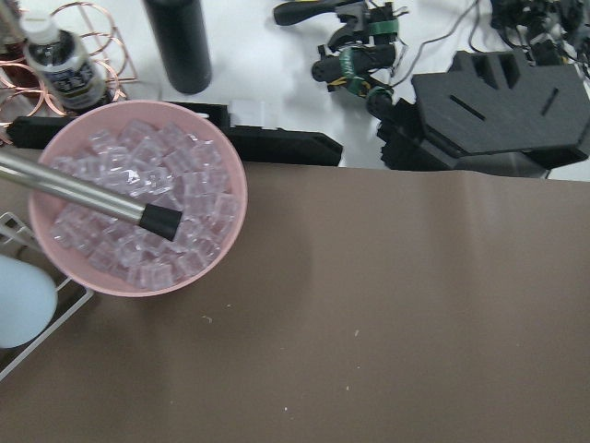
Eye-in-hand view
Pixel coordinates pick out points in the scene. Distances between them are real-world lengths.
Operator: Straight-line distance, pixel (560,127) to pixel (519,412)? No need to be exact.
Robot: 36 centimetres
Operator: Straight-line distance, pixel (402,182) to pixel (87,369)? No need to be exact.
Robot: 42 centimetres
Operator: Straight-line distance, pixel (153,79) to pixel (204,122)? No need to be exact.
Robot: 28 centimetres
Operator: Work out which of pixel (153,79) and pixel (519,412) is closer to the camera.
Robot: Pixel (519,412)
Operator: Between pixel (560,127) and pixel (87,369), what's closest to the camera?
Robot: Pixel (87,369)
